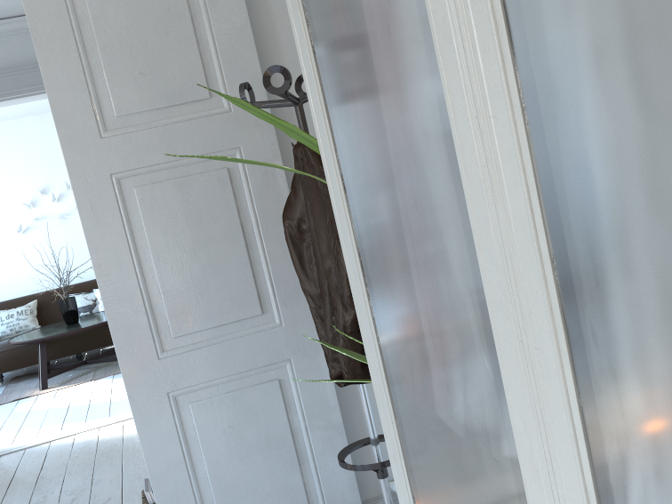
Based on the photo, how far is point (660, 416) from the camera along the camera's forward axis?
8.33 ft

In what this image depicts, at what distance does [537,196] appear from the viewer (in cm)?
54

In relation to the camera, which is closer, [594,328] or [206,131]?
[206,131]

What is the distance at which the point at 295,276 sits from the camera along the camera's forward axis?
2622mm

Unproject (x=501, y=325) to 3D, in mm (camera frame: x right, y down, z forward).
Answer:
(135, 60, 641)

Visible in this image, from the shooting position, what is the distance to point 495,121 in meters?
0.57

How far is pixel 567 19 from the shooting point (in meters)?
2.82

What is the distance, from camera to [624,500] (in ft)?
8.29

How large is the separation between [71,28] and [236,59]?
51 cm

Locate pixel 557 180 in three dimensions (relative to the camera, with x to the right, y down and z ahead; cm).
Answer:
(81, -26, 291)

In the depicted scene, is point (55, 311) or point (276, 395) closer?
point (276, 395)

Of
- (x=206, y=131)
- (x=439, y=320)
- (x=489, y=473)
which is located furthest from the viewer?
(x=439, y=320)

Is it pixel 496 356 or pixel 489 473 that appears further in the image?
pixel 496 356

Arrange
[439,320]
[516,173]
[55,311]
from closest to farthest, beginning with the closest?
1. [516,173]
2. [439,320]
3. [55,311]

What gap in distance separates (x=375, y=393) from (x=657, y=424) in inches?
70.9

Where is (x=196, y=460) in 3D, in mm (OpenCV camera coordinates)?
(-458, 684, 2562)

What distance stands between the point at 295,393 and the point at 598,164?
4.35ft

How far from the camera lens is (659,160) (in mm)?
2668

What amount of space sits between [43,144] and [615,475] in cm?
795

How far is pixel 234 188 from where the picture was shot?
8.43 feet

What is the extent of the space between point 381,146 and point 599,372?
133cm

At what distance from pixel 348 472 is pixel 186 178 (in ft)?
3.73

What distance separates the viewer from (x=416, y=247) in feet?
10.9
